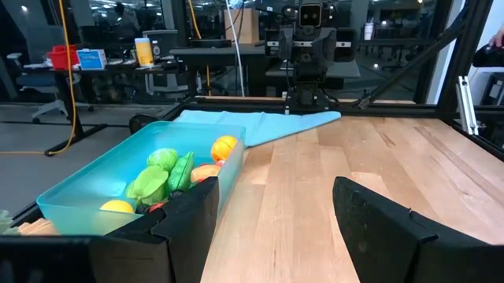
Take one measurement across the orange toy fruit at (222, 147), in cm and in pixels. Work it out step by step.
Actual span ~ 4.7 cm
Edges: (215, 160), (229, 136)
Span in the image = sqrt((229 - 215)**2 + (160 - 136)**2) = 28 px
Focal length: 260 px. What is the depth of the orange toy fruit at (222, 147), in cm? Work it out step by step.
Depth = focal length * actual span / span in the image = 260 * 4.7 / 28 = 43.6 cm
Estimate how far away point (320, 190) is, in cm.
39.2
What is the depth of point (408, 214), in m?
0.071
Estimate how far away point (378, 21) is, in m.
3.342
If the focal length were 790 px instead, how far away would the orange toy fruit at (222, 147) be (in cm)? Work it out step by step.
Depth = focal length * actual span / span in the image = 790 * 4.7 / 28 = 132.6 cm
